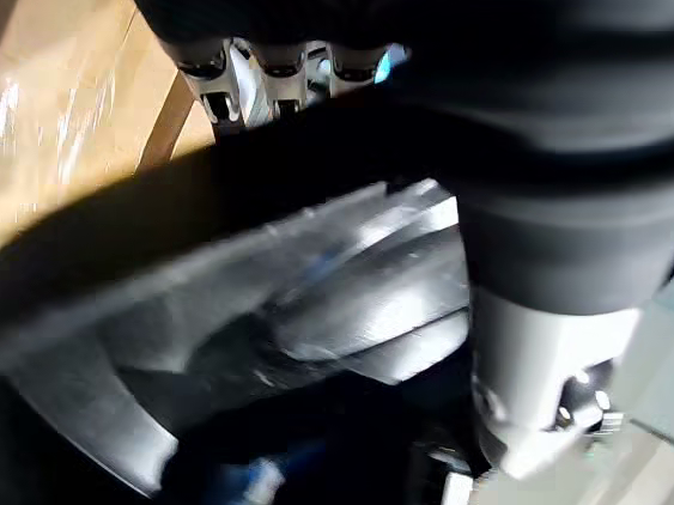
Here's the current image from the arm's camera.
### Can you tell me which is farther away, the surface at (59,62) or the surface at (1,297)?
surface at (59,62)

### Can you tell me which is farther away, the surface at (480,312) or the surface at (496,202)?
surface at (480,312)

### Can you tell me which is farther away, the surface at (95,318) or the surface at (110,158)?
surface at (110,158)

### Checking: how far is the surface at (219,390) from my camera right now (m)? Digits only.
0.181

### how far away is the surface at (95,318) from the surface at (1,297)
Measure in m. Digits only.
0.020

